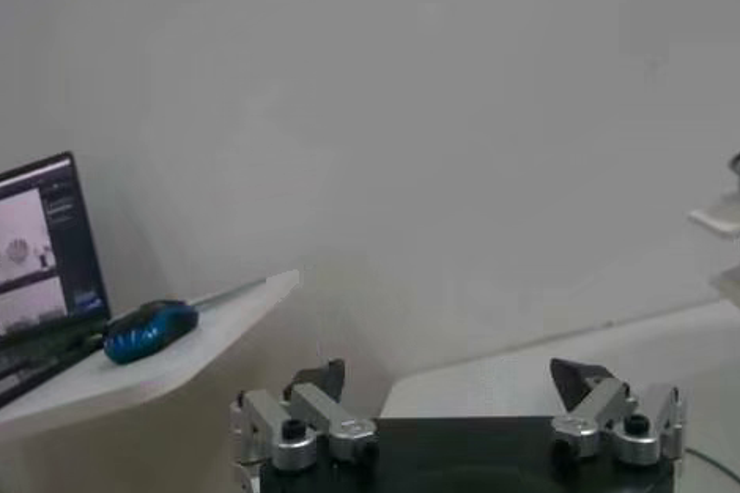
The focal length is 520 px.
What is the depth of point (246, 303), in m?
0.552
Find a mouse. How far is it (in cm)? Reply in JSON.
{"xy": [159, 322], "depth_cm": 45.2}
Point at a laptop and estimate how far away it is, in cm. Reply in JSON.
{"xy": [10, 292], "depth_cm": 69.6}
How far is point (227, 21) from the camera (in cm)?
70.1
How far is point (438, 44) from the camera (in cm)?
67.3
